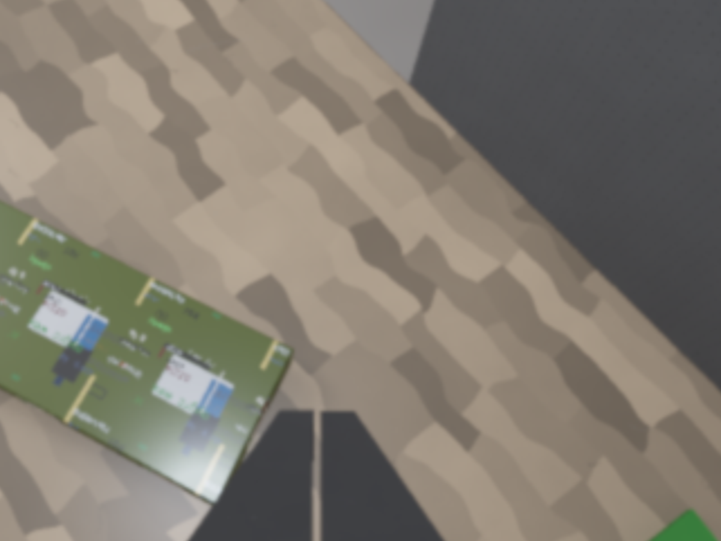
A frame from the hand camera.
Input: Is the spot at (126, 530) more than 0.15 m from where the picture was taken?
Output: Yes
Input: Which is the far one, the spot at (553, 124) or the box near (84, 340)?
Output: spot at (553, 124)
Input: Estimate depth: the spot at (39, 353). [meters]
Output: 0.35
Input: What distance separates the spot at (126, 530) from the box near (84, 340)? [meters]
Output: 0.08
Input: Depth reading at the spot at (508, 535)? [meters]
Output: 0.37
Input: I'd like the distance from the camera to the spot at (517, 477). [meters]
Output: 0.38
